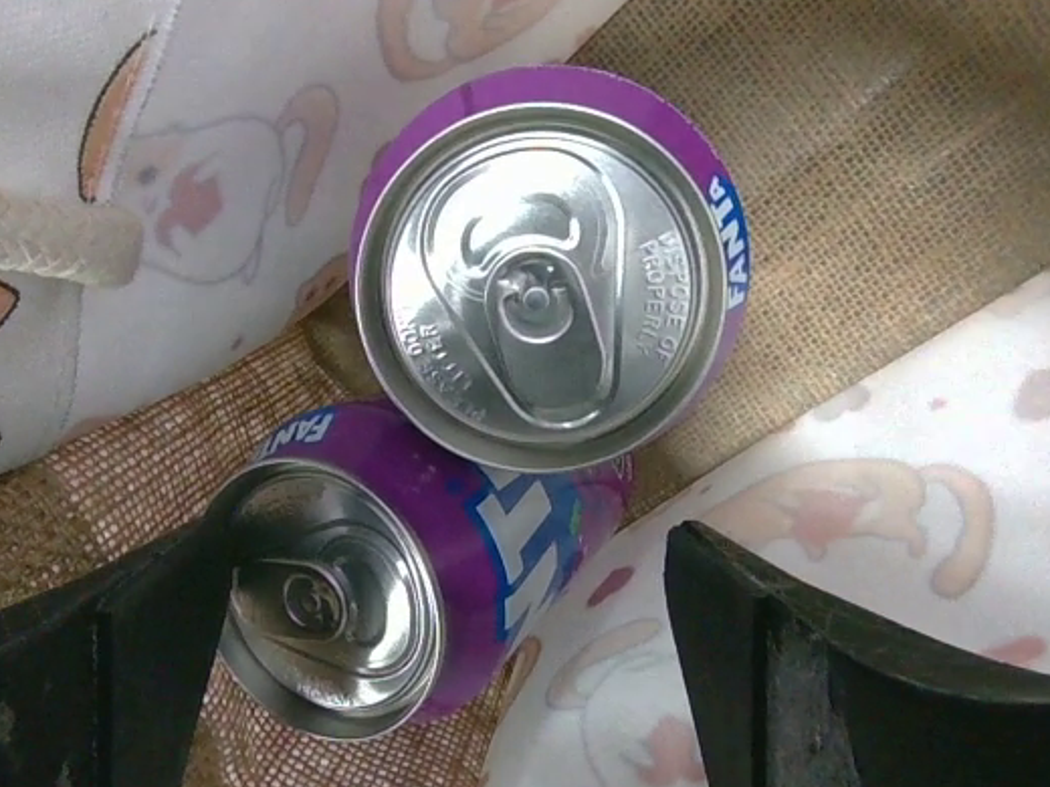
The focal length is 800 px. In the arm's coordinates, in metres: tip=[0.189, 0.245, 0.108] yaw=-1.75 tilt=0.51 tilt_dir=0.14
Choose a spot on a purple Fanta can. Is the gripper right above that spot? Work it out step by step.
Purple Fanta can: at (398, 564)
Where the gripper would land: (463, 525)
Error right in the image: about -0.007 m
Error up in the image: about 0.003 m
Image right, in the arm's axes = (cos(yaw), sin(yaw)) = (cos(-1.75), sin(-1.75)) = (-0.178, -0.984)
Image up, in the arm's axes = (-sin(yaw), cos(yaw)) = (0.984, -0.178)
Move = error right * image right + error up * image up = -0.007 * (-0.178, -0.984) + 0.003 * (0.984, -0.178) = (0.004, 0.006) m
Target = tip + move = (0.189, 0.245) + (0.004, 0.006) = (0.193, 0.251) m
Distance to move = sqrt(0.004^2 + 0.006^2) = 0.007 m
Lined up (within 0.02 m)? 0.007 < 0.02, so yes
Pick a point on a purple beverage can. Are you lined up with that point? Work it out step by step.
Purple beverage can: at (552, 259)
Where the gripper would land: (463, 525)
Error right in the image: about 0.017 m
Error up in the image: about 0.053 m
Image right, in the arm's axes = (cos(yaw), sin(yaw)) = (cos(-1.75), sin(-1.75)) = (-0.178, -0.984)
Image up, in the arm's axes = (-sin(yaw), cos(yaw)) = (0.984, -0.178)
Move = error right * image right + error up * image up = 0.017 * (-0.178, -0.984) + 0.053 * (0.984, -0.178) = (0.049, -0.026) m
Target = tip + move = (0.189, 0.245) + (0.049, -0.026) = (0.238, 0.219) m
Distance to move = sqrt(0.049^2 + (-0.026)^2) = 0.055 m
Lined up (within 0.02 m)? 0.055 >= 0.02, so no
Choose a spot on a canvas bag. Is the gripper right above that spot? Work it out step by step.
Canvas bag: at (901, 114)
Where the gripper would land: (463, 525)
Error right in the image: about 0.092 m
Error up in the image: about 0.071 m
Image right, in the arm's axes = (cos(yaw), sin(yaw)) = (cos(-1.75), sin(-1.75)) = (-0.178, -0.984)
Image up, in the arm's axes = (-sin(yaw), cos(yaw)) = (0.984, -0.178)
Move = error right * image right + error up * image up = 0.092 * (-0.178, -0.984) + 0.071 * (0.984, -0.178) = (0.053, -0.103) m
Target = tip + move = (0.189, 0.245) + (0.053, -0.103) = (0.242, 0.142) m
Distance to move = sqrt(0.053^2 + (-0.103)^2) = 0.116 m
Lined up (within 0.02 m)? 0.116 >= 0.02, so no
